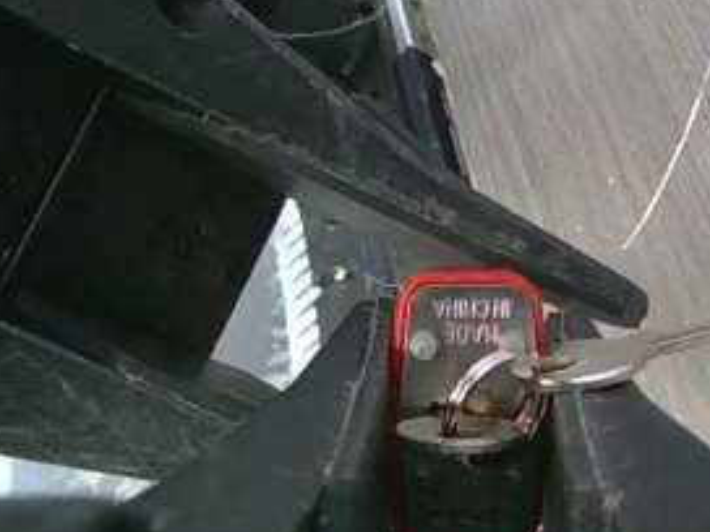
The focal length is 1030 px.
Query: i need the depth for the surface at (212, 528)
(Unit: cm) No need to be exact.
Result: 7 cm.
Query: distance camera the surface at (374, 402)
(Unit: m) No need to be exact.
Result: 0.11 m.
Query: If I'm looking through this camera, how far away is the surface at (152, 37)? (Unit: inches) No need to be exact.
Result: 6 in.
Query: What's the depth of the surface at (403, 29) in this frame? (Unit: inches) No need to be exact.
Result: 21 in.
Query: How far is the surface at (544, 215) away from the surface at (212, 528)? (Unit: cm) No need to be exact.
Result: 36 cm.
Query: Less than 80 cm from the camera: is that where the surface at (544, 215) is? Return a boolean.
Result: True
